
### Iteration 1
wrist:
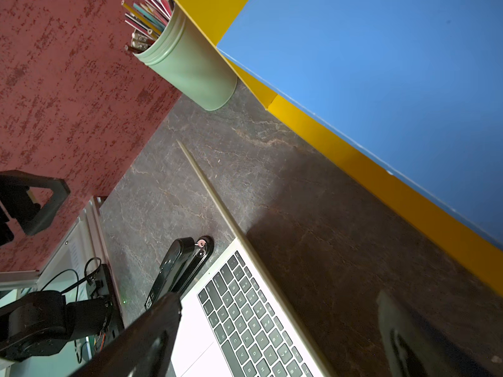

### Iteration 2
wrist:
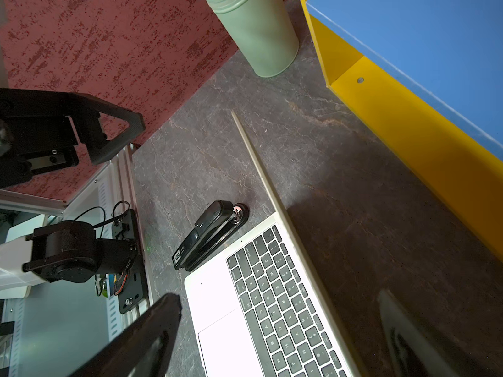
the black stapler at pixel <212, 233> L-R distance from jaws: Left 4 inches

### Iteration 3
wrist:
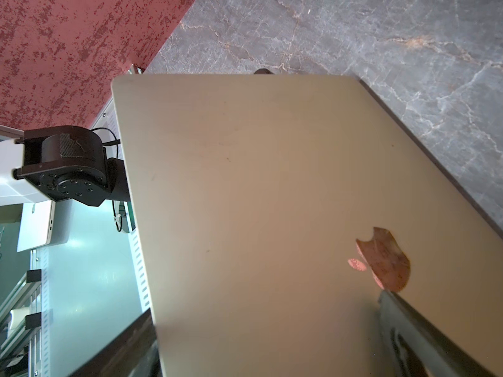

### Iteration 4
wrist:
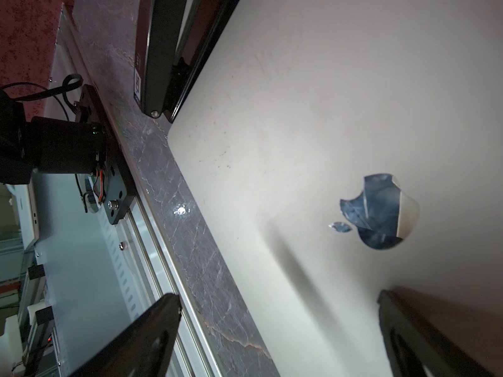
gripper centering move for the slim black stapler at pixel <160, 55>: Left 3 inches / up 4 inches

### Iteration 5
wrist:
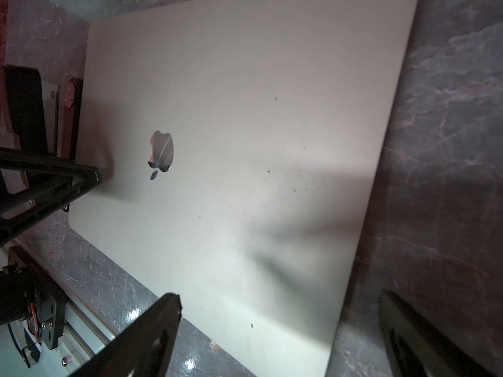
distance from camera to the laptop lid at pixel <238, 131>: 5 inches
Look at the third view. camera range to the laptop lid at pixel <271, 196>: 4 inches
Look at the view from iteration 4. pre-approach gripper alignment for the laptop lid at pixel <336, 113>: Right 1 inch / up 3 inches
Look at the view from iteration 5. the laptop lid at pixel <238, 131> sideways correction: Left 1 inch
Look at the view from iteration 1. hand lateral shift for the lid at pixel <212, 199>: Left 5 inches
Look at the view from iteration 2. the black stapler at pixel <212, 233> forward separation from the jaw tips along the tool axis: 8 inches
